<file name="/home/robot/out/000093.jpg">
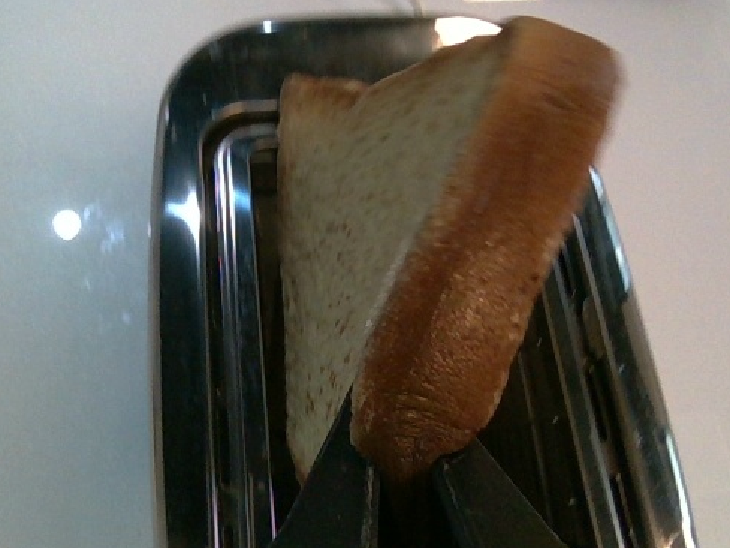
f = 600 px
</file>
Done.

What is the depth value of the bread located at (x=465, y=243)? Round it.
About 0.08 meters
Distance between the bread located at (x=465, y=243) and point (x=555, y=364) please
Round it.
About 0.13 meters
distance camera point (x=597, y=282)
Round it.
About 0.20 meters
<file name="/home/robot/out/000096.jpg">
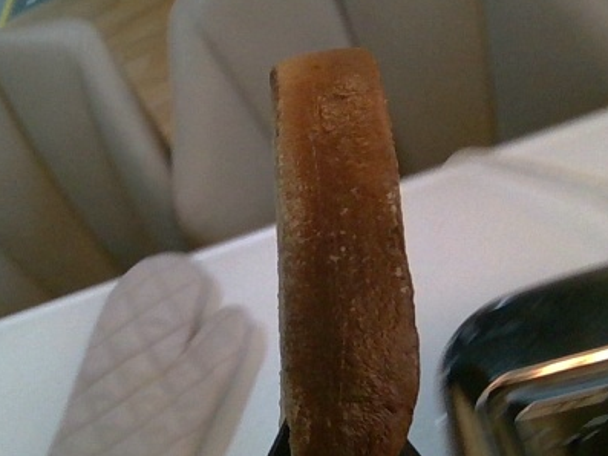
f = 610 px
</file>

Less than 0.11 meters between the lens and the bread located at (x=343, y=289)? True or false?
True
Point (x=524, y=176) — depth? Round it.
About 0.55 meters
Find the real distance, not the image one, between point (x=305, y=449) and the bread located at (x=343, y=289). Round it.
About 0.02 meters
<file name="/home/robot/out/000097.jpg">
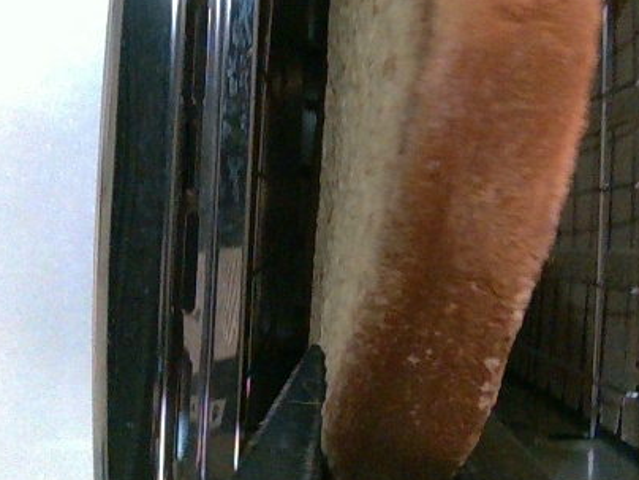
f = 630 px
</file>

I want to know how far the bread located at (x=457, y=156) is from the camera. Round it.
About 0.06 meters
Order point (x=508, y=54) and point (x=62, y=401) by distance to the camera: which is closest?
Point (x=508, y=54)
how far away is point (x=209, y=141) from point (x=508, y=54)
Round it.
About 0.09 meters
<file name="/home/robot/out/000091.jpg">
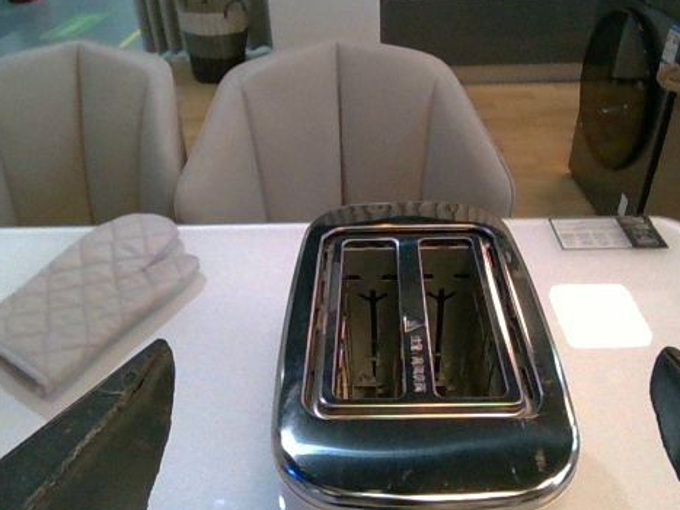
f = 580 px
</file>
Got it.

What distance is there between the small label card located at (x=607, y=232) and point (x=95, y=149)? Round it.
About 0.81 meters
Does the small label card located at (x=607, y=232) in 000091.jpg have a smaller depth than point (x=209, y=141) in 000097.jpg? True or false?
False
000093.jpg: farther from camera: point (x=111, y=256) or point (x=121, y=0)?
Point (x=121, y=0)
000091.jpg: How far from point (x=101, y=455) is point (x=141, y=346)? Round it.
About 0.56 meters
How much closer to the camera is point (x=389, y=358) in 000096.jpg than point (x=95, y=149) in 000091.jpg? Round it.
0.90 meters
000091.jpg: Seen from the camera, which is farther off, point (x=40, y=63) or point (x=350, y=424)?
Point (x=40, y=63)
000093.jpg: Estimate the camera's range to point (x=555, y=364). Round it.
About 0.19 meters
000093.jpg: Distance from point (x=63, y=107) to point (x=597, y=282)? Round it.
About 0.37 meters
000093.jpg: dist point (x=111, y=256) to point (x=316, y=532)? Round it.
About 0.34 meters
